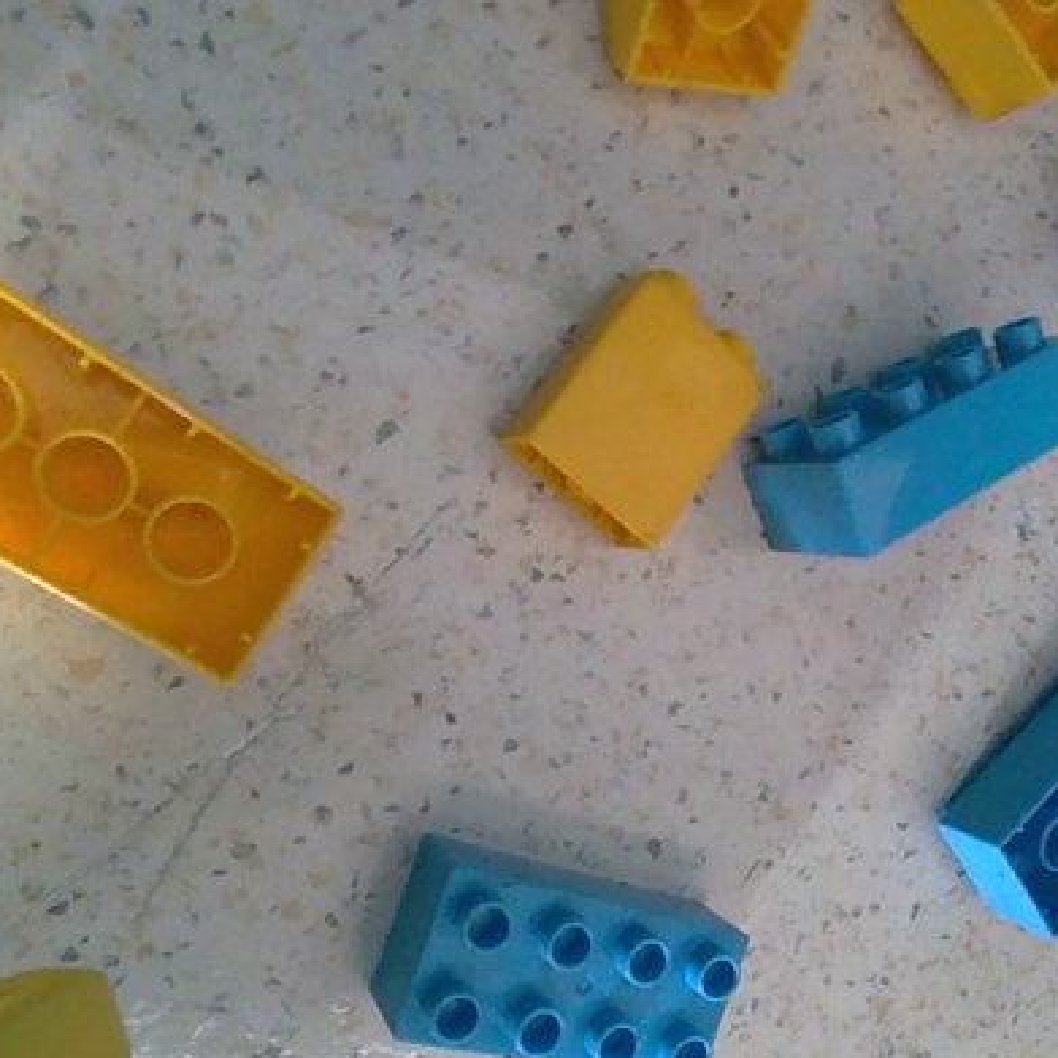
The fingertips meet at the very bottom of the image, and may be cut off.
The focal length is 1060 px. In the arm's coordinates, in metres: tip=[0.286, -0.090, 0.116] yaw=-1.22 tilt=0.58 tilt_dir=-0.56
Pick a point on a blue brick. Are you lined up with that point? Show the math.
Blue brick: pixel (558, 956)
Spot straight below the gripper: (369, 773)
Offset right in the image ≈ 0.027 m
Offset up in the image ≈ -0.031 m
Image right, in the arm's axes = (cos(yaw), sin(yaw)) = (cos(-1.22), sin(-1.22)) = (0.344, -0.939)
Image up, in the arm's axes = (-sin(yaw), cos(yaw)) = (0.939, 0.344)
Move = offset right * image right + offset up * image up = 0.027 * (0.344, -0.939) + (-0.031) * (0.939, 0.344) = (-0.020, -0.036) m
Target = tip + move = (0.286, -0.090) + (-0.020, -0.036) = (0.266, -0.126) m
Distance to move = sqrt((-0.020)^2 + (-0.036)^2) = 0.041 m
Lined up (within 0.02 m)? 0.041 >= 0.02, so no
